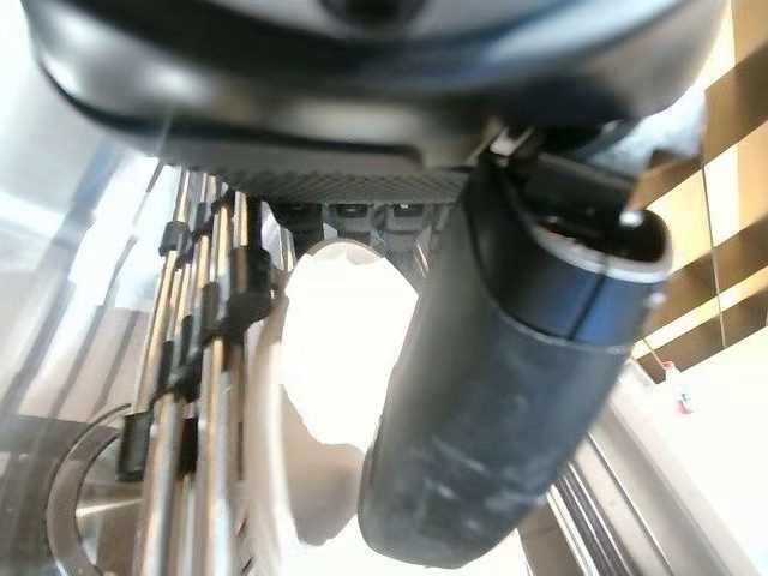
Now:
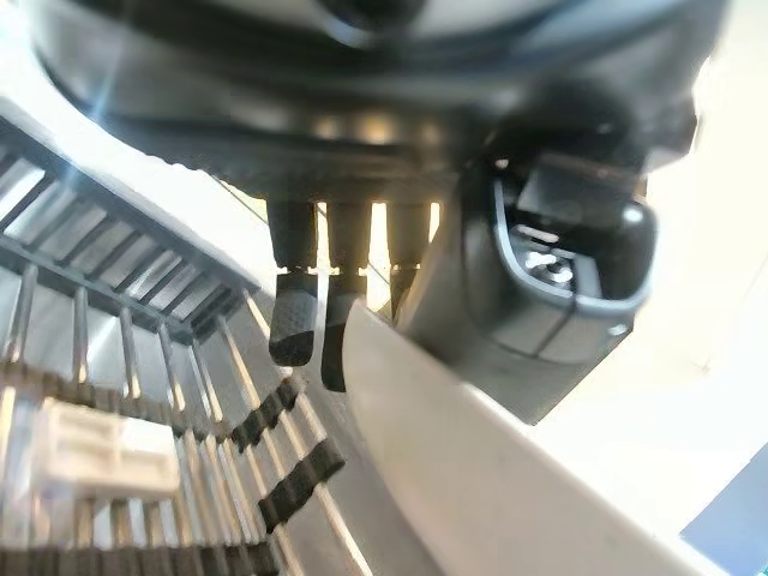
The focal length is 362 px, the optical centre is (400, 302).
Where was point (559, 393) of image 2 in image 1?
on the gripper
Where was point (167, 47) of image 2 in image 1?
on the gripper
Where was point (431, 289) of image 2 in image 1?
moved
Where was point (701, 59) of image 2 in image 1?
on the gripper
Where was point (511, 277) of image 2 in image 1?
moved
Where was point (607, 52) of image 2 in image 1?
on the gripper
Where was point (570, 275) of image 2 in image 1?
moved
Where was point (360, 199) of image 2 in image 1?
on the gripper
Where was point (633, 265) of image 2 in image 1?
on the gripper
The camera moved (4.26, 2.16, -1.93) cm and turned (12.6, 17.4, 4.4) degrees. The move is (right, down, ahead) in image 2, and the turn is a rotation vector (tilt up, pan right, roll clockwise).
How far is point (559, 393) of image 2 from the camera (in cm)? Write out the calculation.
Match in image 1: it moves with the camera, so can't triangulate
Depth: about 6.6 cm
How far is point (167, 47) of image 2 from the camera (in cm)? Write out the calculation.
Match in image 1: it moves with the camera, so can't triangulate
Depth: about 4.6 cm
